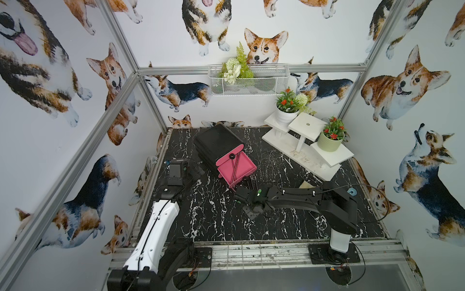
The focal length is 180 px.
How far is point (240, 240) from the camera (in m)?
0.797
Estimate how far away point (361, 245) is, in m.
0.792
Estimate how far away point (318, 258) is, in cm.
74.1
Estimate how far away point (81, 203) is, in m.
0.615
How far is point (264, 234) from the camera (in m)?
0.817
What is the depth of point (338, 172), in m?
1.018
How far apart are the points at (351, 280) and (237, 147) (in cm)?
72.0
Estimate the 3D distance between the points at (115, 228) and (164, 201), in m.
0.450
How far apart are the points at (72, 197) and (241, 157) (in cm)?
68.2
